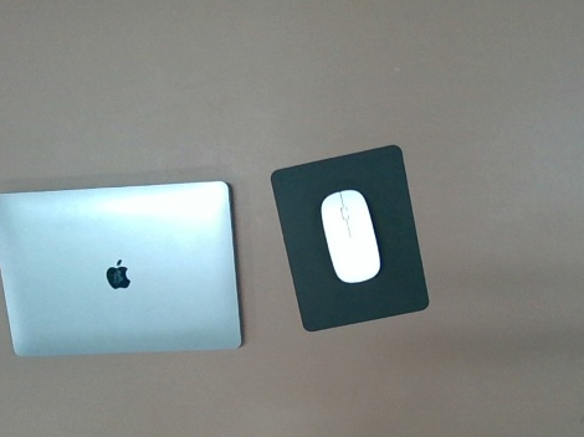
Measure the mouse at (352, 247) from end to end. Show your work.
Actual size: about 11.2 cm
Endpoints: (339, 192), (361, 281)
Size in the image = sqrt((361 - 339)^2 + (281 - 192)^2) = 92 px
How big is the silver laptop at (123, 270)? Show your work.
Actual size: about 30.5 cm
Endpoints: (2, 277), (234, 264)
Size in the image = sqrt((234 - 2)^2 + (277 - 264)^2) = 232 px
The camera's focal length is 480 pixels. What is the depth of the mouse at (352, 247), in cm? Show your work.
Distance from the camera = focal length * actual size / size in the image = 480 * 11.2 / 92 = 58.4 cm
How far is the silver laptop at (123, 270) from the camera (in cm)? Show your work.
Distance from the camera = focal length * actual size / size in the image = 480 * 30.5 / 232 = 63.1 cm
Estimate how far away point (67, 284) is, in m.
0.615
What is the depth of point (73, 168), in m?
0.599
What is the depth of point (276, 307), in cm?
62.1
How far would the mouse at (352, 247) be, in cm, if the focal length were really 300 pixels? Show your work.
Distance from the camera = focal length * actual size / size in the image = 300 * 11.2 / 92 = 36.5 cm
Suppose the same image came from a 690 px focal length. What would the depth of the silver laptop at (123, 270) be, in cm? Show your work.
Distance from the camera = focal length * actual size / size in the image = 690 * 30.5 / 232 = 90.7 cm
